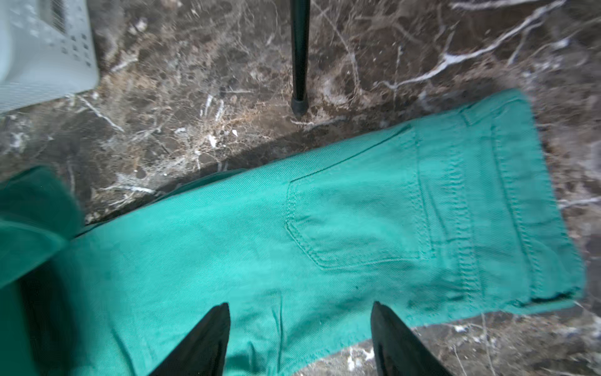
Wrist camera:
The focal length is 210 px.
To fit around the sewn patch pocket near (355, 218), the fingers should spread 0.13 meters.
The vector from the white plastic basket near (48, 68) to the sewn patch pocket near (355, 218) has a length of 0.35 meters.
